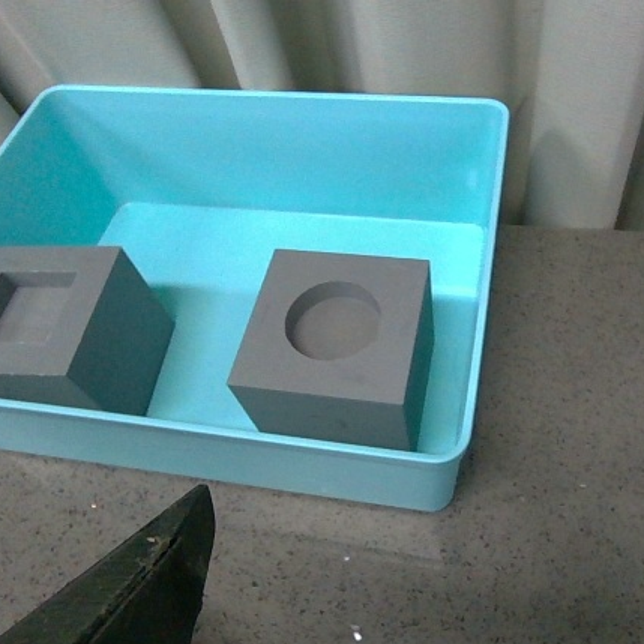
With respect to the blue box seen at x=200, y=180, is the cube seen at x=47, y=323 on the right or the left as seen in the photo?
Left

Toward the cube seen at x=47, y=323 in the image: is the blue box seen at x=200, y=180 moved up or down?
Down

